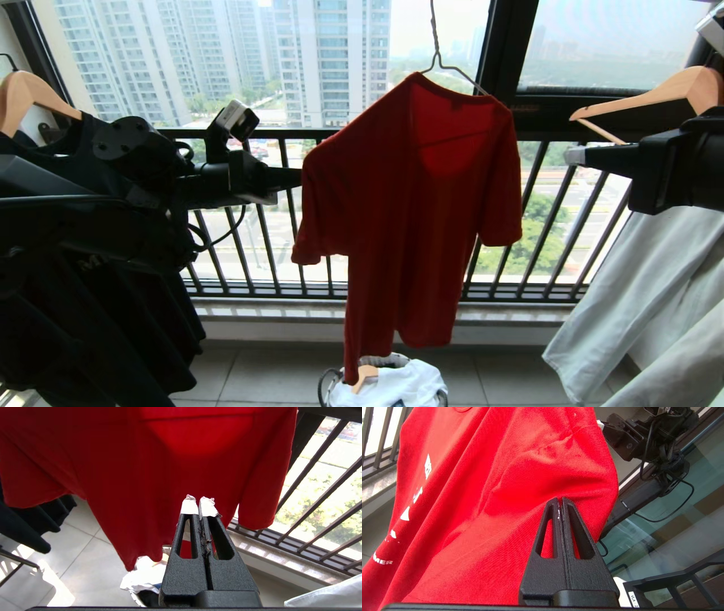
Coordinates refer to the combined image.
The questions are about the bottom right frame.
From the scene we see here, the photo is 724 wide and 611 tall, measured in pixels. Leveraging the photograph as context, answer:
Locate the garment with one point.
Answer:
(489, 492)

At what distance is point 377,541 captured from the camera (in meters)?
1.085
